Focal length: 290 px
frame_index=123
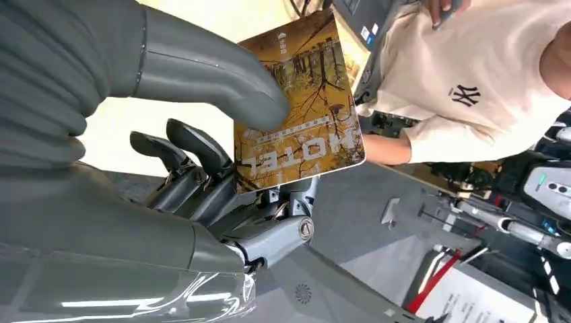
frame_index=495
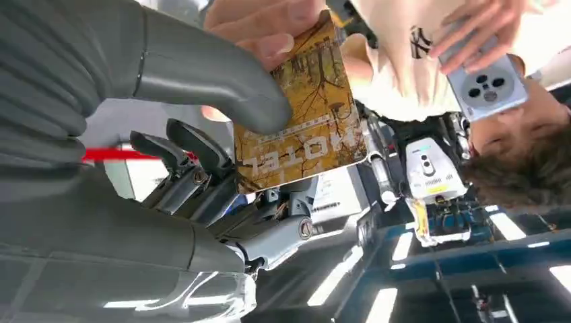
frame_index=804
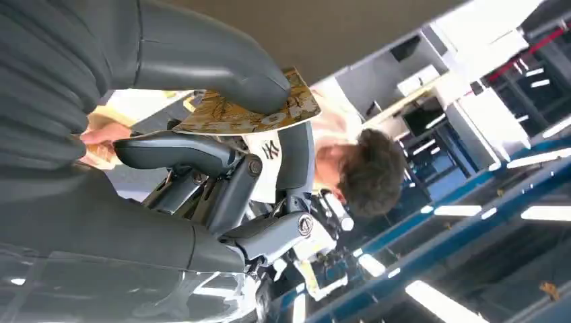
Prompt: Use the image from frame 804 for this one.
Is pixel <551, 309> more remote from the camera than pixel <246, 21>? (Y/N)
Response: Y

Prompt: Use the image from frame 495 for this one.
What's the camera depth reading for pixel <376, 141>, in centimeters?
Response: about 197.4 centimeters

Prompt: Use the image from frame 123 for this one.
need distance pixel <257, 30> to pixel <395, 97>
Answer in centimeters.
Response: about 62.5 centimeters

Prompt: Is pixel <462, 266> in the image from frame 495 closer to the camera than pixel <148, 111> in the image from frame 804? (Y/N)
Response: N

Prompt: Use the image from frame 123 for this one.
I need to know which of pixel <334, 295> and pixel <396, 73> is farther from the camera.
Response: pixel <334, 295>

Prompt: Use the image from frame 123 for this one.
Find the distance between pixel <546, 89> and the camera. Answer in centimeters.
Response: about 62.9 centimeters

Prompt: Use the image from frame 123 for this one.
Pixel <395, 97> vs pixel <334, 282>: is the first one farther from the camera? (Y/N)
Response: N

